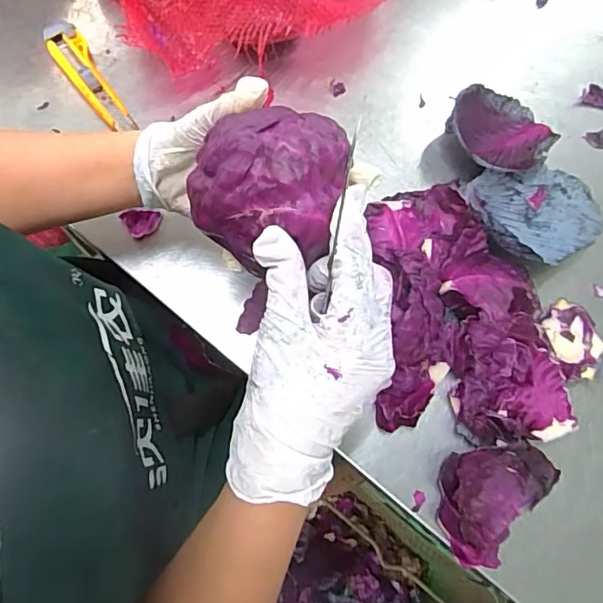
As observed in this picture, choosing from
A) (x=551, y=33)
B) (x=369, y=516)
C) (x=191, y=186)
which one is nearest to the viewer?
(x=191, y=186)

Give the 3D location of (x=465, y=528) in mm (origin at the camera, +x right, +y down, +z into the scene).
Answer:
(134, 185, 442)

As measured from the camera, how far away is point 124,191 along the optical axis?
1.267ft

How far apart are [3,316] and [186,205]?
0.17 m

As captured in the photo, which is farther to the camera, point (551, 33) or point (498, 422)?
point (551, 33)

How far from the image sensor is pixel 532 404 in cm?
46.2

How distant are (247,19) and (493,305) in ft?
1.16

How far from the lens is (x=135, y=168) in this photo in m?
0.38

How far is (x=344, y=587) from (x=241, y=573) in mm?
920

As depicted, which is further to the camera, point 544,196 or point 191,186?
point 544,196

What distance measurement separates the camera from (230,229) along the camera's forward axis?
0.997ft

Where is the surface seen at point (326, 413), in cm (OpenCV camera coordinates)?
(1.3, 5.8, 27.3)

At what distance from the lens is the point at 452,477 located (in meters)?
0.45

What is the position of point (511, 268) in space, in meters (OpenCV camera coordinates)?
(0.186, -0.031, 0.465)

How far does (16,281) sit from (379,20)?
499 mm

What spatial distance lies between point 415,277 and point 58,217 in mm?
296

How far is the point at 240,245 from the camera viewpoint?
30.7cm

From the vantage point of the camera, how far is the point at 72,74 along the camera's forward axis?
1.696 feet

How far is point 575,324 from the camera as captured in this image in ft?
1.60

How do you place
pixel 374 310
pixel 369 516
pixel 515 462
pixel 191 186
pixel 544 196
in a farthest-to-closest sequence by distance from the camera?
pixel 369 516 > pixel 544 196 > pixel 515 462 > pixel 191 186 > pixel 374 310

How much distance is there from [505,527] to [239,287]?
1.007ft

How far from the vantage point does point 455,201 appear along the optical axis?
497 millimetres
